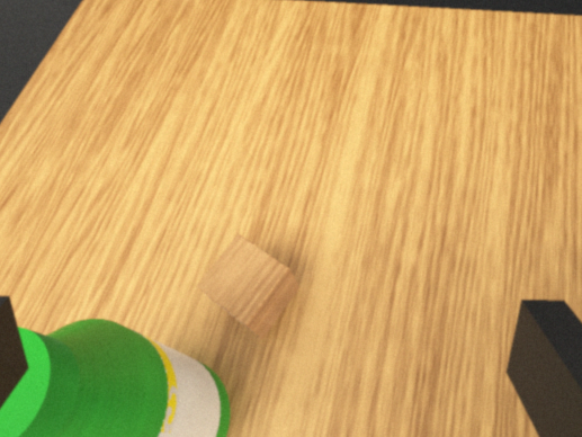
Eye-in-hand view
**Question:** The bottle — how much sideways and how much up or down to line up? Roughly is fine. Write numbers in words.
**Answer:** Left: five centimetres and down: four centimetres

**Question:** How far in front of the end effector tip, along its axis, is the cube? Roughly is fine. Write numbers in words.
**Answer:** Ten centimetres

**Question:** Tell me how much farther the gripper must advance to line up with pixel x=45, y=141. Roughly is fine. Write numbers in words.
**Answer:** Twenty-two centimetres

**Question:** distance from fingertips to pixel x=194, y=123? Roughly is fine. Write numbers in words.
**Answer:** Twenty-two centimetres

**Question:** To get my fingers lined up with pixel x=45, y=141, which way and how far do I move sideways? Roughly is fine. Write numbers in words.
**Answer:** Left: sixteen centimetres

**Question:** Depth estimate for the bottle, please. Roughly is fine. Write numbers in words.
**Answer:** Fourteen centimetres

**Question:** Please check if the fingers are aligned to the cube within 3 centimetres.
**Answer:** No

